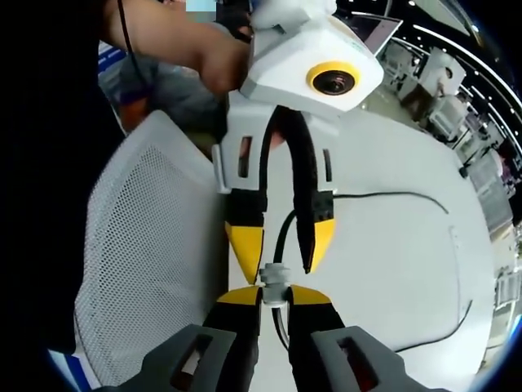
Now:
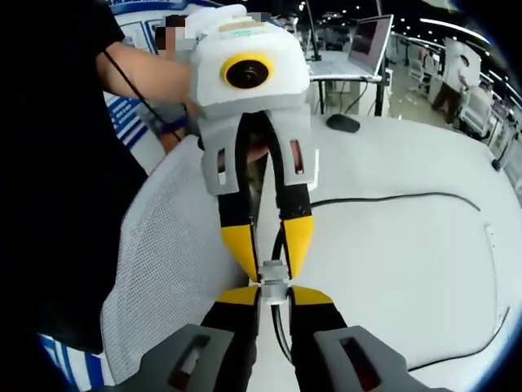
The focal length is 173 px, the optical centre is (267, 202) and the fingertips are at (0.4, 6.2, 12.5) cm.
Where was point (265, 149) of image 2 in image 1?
[282, 146]
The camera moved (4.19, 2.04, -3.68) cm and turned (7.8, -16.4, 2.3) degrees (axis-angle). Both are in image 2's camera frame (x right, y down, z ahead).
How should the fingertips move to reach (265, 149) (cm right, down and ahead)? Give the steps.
In image 1: (282, 146)
Lens distortion: small
With the camera's turn undone = (282, 146) rotated by (-7.8, 16.4, -2.3) degrees = (331, 167)
Parallax in x = 331 - 265 = 66 px
Pixels from centre = 331 - 267 = 64 px
Depth = (focal length * move right - pixels from centre * move ahead) / parallax = (173 * 4.19 - 64 * (-3.68)) / 66 = (724.87 - (-235.52)) / 66 = 960.39 / 66 = 14.6 cm
Right of the camera: about -0.2 cm
Down from the camera: about -4.7 cm
From the fingertips = (right, down, depth) - fingertips = (-0.2, -4.7, 14.6) - (0.4, 6.2, 12.5) = (-0.6, -10.9, 2.1) cm
If I closed now, would that point be between the fingertips? no
